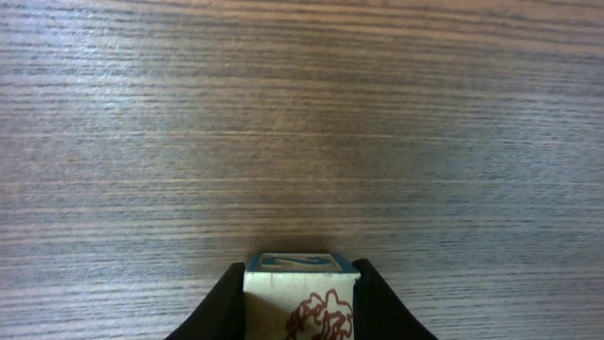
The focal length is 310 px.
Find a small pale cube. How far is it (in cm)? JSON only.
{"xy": [298, 283], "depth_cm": 7.5}
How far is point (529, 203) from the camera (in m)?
0.11
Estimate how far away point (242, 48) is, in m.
0.09
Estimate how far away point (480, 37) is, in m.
0.10
